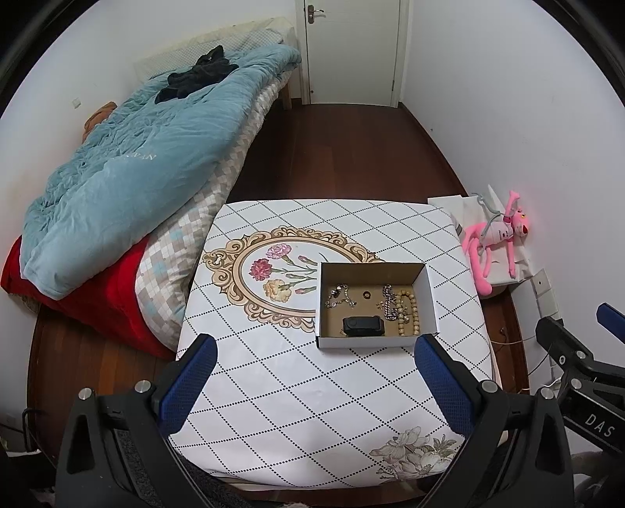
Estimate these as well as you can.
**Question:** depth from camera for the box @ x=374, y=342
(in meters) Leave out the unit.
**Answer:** 0.329

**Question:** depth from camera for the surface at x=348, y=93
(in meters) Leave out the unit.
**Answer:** 1.799

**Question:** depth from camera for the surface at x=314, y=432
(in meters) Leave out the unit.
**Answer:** 0.292

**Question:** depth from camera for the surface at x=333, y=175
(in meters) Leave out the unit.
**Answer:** 1.277

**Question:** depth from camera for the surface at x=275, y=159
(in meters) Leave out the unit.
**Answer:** 1.383

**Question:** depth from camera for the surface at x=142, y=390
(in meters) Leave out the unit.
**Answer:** 0.060

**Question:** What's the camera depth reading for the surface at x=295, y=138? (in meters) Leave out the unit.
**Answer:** 1.521

